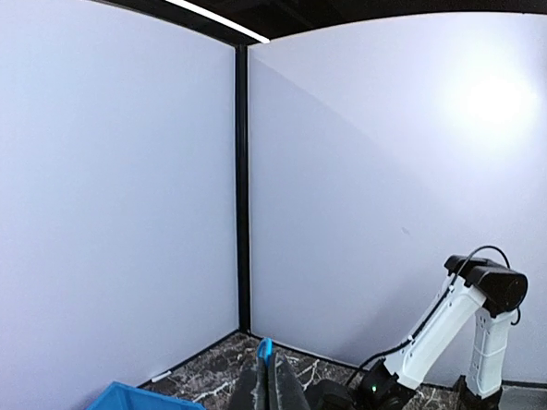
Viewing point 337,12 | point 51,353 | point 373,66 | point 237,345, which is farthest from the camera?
point 337,12

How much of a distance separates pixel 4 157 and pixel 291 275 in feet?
2.685

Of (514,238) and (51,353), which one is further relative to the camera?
(514,238)

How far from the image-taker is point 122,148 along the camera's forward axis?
0.646 metres

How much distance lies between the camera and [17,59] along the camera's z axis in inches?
16.12

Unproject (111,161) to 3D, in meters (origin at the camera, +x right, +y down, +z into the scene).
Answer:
(-0.354, -0.096, 0.627)

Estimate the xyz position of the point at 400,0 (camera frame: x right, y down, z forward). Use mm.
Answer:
(1223, -1923, 2405)

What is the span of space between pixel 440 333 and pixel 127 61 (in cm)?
80.7

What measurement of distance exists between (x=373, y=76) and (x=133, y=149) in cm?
61.8

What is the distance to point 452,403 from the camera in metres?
0.583

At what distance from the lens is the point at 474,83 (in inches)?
23.76

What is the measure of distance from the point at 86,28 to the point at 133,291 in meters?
0.617

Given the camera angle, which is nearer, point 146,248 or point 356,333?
point 146,248

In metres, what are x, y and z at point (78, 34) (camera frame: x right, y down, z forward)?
(-0.405, -0.357, 0.507)

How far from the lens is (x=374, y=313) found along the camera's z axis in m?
0.814

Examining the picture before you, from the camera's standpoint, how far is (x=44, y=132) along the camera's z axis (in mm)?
488

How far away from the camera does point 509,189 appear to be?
591 millimetres

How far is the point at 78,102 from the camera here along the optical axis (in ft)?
1.770

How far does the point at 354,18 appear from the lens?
2.782m

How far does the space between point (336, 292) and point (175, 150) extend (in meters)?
0.591

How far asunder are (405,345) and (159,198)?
62.7 cm

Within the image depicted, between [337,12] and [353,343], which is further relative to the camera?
[337,12]

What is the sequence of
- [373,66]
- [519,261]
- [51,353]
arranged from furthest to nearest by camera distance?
[373,66], [519,261], [51,353]
